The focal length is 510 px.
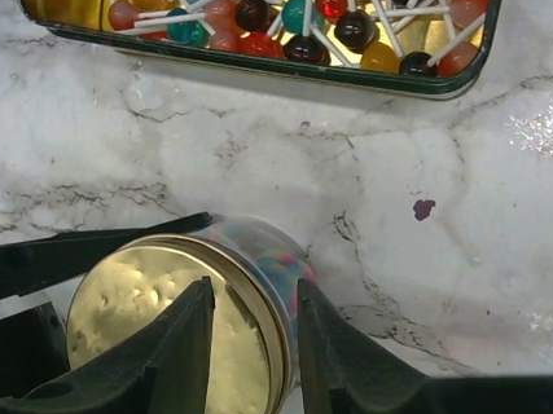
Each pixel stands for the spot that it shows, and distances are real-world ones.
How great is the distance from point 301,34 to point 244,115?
45 millimetres

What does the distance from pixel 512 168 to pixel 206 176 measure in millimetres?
129

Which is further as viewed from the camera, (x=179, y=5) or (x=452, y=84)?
(x=179, y=5)

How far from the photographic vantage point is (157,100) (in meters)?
0.24

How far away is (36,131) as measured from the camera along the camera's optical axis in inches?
10.30

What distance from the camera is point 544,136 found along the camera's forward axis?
190 millimetres

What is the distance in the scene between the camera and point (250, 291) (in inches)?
6.40

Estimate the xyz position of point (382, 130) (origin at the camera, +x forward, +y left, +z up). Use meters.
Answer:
(0.208, -0.043, 0.031)

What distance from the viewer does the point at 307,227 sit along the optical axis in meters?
0.22

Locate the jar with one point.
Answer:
(276,265)

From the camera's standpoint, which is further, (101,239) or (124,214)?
(124,214)

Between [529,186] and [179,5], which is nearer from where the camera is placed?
[529,186]

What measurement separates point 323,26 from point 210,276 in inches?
4.22

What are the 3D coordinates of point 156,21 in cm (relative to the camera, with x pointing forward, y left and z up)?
(20.6, 4.9, 7.5)

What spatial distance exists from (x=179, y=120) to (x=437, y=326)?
0.15m

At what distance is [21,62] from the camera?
260 millimetres

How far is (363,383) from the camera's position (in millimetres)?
74

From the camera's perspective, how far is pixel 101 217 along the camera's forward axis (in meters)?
0.26
